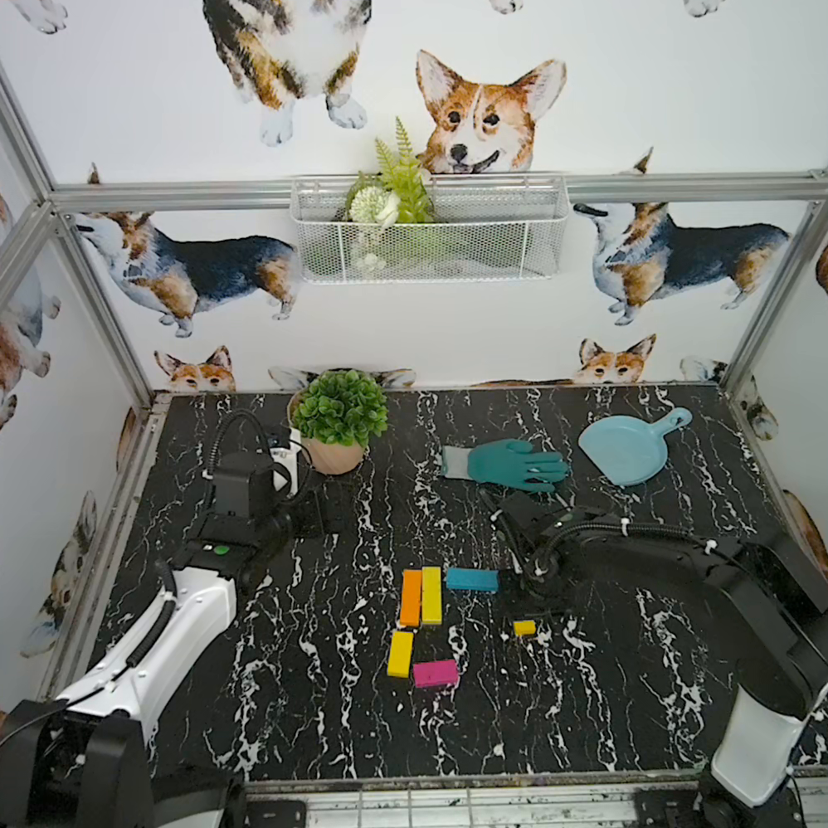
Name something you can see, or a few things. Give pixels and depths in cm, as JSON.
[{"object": "cyan long block", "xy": [484, 580], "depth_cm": 94.6}, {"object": "orange long block", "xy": [411, 585], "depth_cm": 96.0}, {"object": "magenta block", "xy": [434, 673], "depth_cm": 87.7}, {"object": "small yellow block", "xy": [401, 645], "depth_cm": 90.0}, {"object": "green potted plant", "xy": [335, 422], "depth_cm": 97.2}, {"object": "teal rubber glove", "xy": [521, 465], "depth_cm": 110.2}]
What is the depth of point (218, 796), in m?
0.640
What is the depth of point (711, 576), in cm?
52.0
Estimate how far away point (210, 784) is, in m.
0.632
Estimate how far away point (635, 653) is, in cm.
90.0
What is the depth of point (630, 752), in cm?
81.7
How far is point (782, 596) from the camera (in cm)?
54.5
